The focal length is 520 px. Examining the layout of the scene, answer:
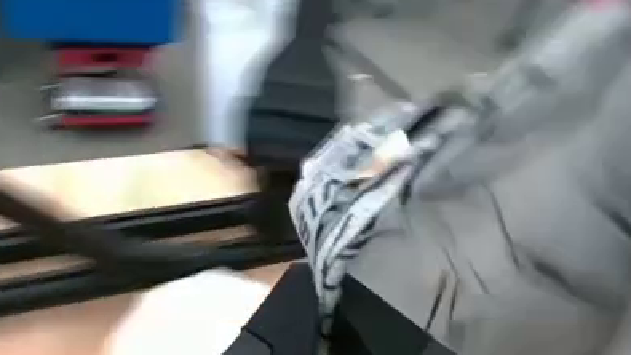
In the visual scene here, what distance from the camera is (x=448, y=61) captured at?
9.316ft

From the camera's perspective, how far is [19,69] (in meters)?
2.069

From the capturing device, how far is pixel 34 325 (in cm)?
35.2

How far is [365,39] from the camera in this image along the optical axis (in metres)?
2.917

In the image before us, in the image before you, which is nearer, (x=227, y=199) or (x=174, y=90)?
(x=227, y=199)

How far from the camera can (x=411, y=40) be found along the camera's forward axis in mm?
3007

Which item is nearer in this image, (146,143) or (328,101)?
(328,101)

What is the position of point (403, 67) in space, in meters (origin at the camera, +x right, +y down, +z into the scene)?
(0.431, -0.546, 2.664)

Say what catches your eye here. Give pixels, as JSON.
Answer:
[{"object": "patterned cloth", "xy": [355, 191]}]

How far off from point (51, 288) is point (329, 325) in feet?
1.135

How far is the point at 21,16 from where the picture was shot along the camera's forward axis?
1504 mm

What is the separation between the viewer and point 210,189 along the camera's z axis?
518 millimetres

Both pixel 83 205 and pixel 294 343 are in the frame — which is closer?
pixel 294 343

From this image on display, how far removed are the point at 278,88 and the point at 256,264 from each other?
0.517 feet

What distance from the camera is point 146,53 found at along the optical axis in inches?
71.12

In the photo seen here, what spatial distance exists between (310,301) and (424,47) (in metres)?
3.031

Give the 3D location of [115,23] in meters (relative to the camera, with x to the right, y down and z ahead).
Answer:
(-0.635, -0.489, 1.606)

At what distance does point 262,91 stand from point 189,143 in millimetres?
1540
